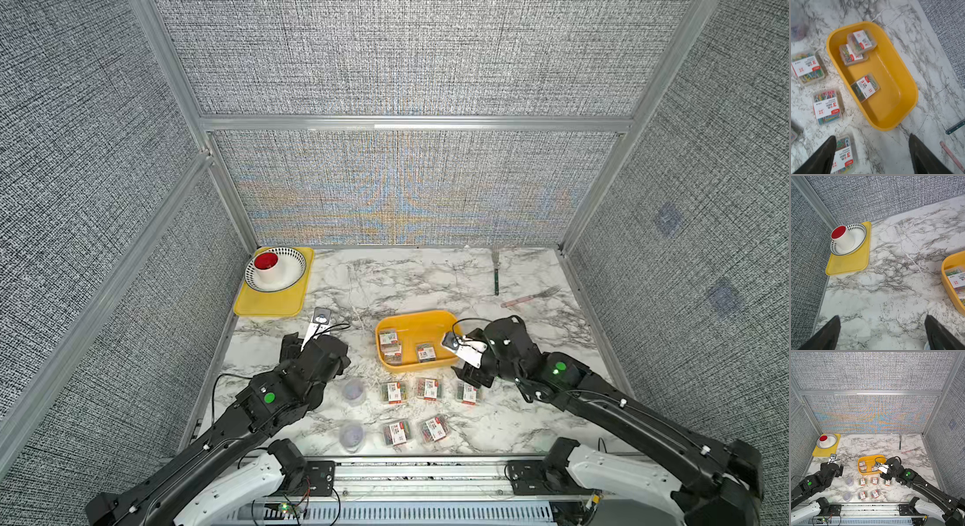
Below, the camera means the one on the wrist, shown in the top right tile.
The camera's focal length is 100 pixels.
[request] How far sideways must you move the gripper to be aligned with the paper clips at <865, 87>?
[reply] left: 2.3 centimeters
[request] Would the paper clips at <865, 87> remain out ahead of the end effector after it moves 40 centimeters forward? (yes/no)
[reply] no
